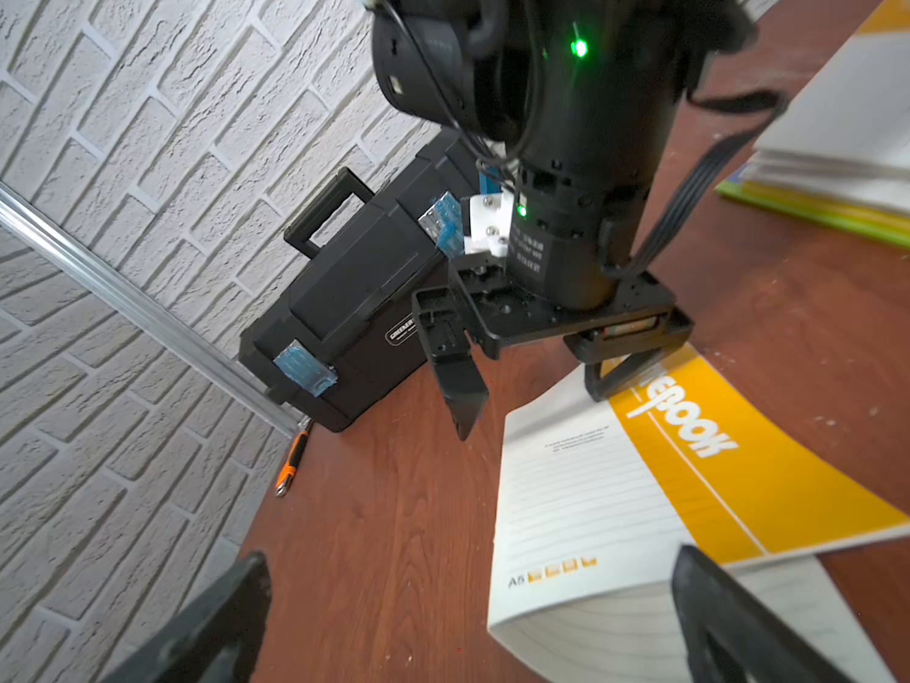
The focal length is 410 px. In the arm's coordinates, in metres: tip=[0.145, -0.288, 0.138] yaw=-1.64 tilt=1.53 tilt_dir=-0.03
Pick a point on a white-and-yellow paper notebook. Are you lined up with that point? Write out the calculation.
White-and-yellow paper notebook: at (626, 489)
Going straight down, the gripper lands: below the picture
Error right in the picture ≈ 0.010 m
Error up in the picture ≈ 0.095 m
Picture right, in the arm's axes = (cos(yaw), sin(yaw)) = (cos(-1.64), sin(-1.64)) = (-0.069, -0.998)
Picture up, in the arm's axes = (-sin(yaw), cos(yaw)) = (0.998, -0.069)
Move = error right × picture right + error up × picture up = 0.010 × (-0.069, -0.998) + 0.095 × (0.998, -0.069) = (0.094, -0.017) m
New position = tip + move = (0.145, -0.288) + (0.094, -0.017) = (0.239, -0.305) m
Length of the move = √(0.094² + (-0.017)²) = 0.096 m
Lined up (within 0.02 m)? 0.096 ≥ 0.02, so no
